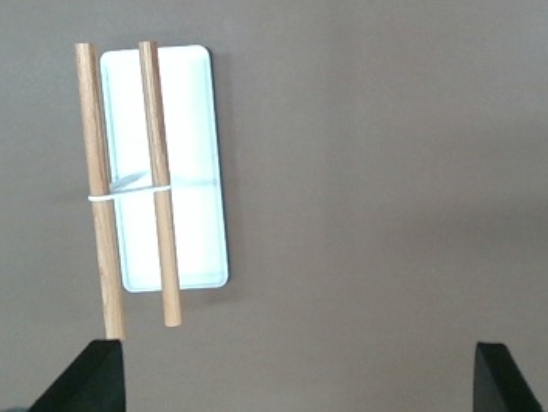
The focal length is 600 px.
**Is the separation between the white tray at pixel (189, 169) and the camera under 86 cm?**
yep

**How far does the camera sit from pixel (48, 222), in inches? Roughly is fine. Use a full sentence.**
Measured from the camera, pixel (48, 222) is 25 in away.

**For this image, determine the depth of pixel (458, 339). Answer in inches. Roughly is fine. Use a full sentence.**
Pixel (458, 339) sits 24 in from the camera.

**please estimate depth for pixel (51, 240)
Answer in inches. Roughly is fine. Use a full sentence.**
Pixel (51, 240) appears at a camera distance of 25 in.

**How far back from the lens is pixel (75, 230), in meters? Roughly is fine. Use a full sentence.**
The distance between the lens and pixel (75, 230) is 0.63 m.

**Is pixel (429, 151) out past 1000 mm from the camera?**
nope

